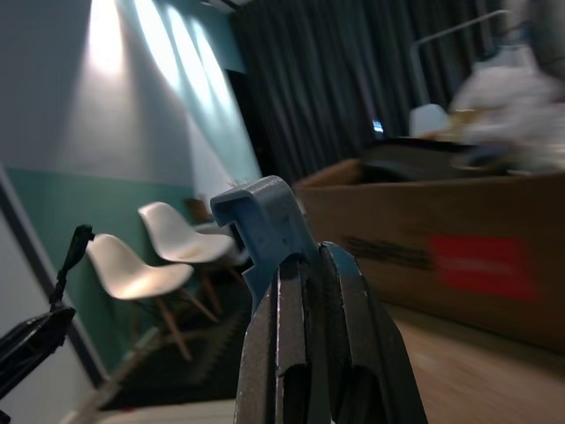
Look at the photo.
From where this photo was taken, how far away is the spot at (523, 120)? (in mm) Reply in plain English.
404 millimetres.
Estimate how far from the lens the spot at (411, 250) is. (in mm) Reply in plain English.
Somewhere near 422 millimetres.
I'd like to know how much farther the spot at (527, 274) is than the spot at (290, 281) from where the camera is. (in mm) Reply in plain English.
Just about 233 millimetres.
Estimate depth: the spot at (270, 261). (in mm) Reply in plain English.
Looks like 118 millimetres.
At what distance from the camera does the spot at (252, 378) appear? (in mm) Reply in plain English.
About 67 millimetres from the camera.
